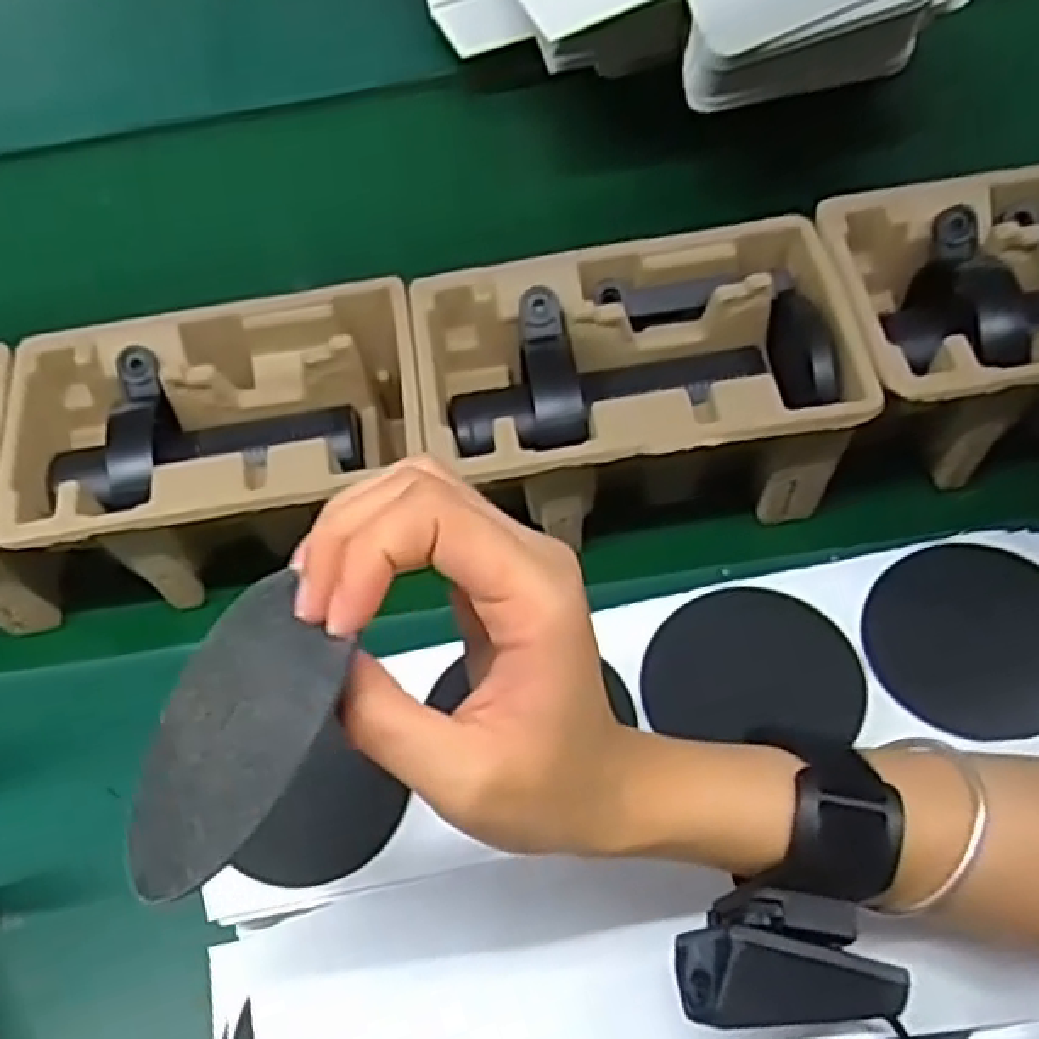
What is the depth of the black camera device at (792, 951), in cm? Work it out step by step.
Edges: (676, 983), (908, 973)
True span ≈ 7.4 cm
Span in the image = sqrt((908 - 676)^2 + (983 - 973)^2) = 232 px
Focal length ≈ 990 px
Depth = focal length * true span / span in the image = 990 * 7.4 / 232 = 31.6 cm
